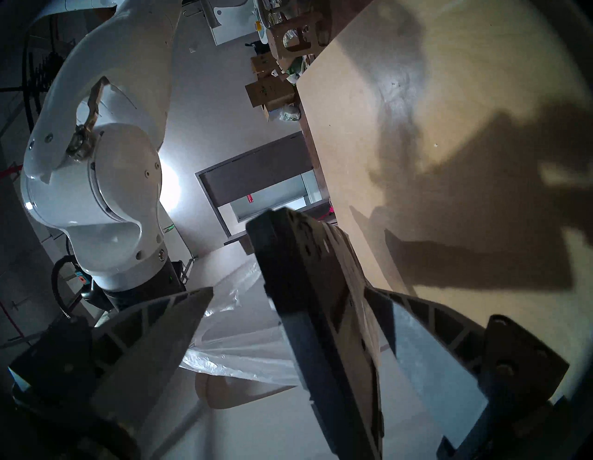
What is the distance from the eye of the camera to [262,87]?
120.35 inches

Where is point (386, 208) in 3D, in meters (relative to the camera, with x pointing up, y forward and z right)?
(0.034, 0.385, 0.166)

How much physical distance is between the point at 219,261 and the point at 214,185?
1.412 metres

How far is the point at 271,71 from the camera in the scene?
3082mm

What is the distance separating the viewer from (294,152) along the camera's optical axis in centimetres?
413.7

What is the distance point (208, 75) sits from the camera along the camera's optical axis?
134.62 inches

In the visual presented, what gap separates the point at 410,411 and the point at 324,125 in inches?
61.51

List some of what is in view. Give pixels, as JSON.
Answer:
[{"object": "keyboard", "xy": [308, 288]}]

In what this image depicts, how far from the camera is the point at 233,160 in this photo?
400.3cm

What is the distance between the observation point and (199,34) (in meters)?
3.135

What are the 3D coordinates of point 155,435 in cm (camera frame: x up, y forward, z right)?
(-165.7, 139.0, -109.4)

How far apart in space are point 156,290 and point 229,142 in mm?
4120

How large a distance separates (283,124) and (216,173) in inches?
59.00

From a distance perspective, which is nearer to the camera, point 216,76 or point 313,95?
point 313,95

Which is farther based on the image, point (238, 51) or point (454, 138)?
point (238, 51)

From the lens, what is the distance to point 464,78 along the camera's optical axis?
0.149 meters

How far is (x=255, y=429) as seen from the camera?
1310 mm

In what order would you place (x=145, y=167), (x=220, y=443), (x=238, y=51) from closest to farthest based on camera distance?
1. (x=145, y=167)
2. (x=220, y=443)
3. (x=238, y=51)
